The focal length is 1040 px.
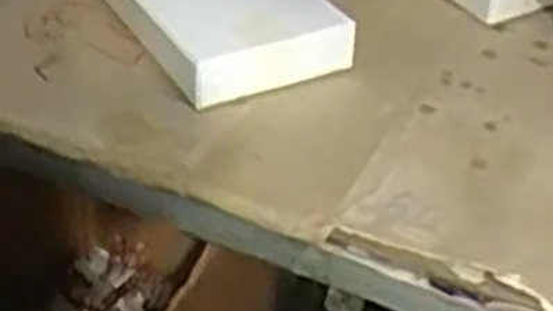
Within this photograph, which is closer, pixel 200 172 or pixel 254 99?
pixel 200 172

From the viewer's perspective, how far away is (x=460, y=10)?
48.0cm

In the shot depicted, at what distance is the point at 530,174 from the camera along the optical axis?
38.0 cm

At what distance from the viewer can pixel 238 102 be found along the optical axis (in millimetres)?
405

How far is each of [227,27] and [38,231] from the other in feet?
2.96

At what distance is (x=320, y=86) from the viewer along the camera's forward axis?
1.372ft

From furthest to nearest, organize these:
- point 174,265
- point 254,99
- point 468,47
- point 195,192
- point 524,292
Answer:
1. point 174,265
2. point 468,47
3. point 254,99
4. point 195,192
5. point 524,292

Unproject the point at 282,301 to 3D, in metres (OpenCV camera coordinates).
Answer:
(0.007, 0.169, 1.203)

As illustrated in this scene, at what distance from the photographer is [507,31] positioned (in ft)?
1.52

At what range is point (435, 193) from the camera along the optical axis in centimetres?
37.1

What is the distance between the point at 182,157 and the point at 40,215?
3.037ft

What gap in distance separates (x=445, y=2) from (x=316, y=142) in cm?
13.0

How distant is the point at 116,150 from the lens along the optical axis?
38.0cm

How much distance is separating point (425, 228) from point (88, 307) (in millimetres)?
893

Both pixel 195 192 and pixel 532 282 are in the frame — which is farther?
pixel 195 192

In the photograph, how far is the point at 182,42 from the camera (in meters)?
0.41

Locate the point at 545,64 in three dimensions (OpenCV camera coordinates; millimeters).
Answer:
(113, -38, 444)

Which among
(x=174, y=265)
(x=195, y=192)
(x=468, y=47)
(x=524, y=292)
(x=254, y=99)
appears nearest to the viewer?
(x=524, y=292)

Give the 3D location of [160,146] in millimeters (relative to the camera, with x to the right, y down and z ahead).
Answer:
(-43, -3, 382)

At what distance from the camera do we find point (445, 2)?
48.5cm

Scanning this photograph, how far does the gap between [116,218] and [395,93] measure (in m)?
0.84

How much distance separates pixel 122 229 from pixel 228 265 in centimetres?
13.2
